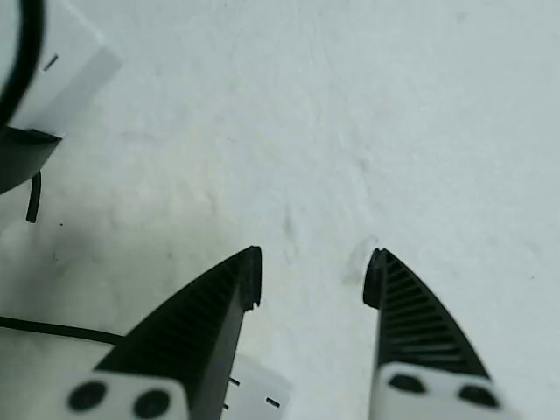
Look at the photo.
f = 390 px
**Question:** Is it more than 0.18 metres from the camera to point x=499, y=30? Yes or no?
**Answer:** Yes.

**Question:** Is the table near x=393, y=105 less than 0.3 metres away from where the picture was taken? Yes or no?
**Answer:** Yes.

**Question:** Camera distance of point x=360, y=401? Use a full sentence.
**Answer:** From the lens, point x=360, y=401 is about 0.207 metres away.

